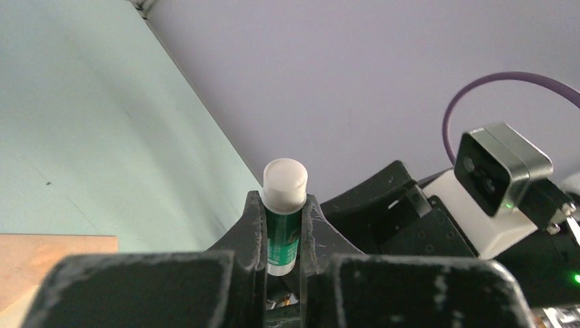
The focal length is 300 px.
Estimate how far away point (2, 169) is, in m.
0.37
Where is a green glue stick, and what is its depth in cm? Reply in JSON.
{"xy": [282, 195], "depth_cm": 11.4}
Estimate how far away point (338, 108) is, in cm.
76.9
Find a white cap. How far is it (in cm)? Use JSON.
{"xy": [284, 171], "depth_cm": 11.7}
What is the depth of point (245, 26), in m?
0.79
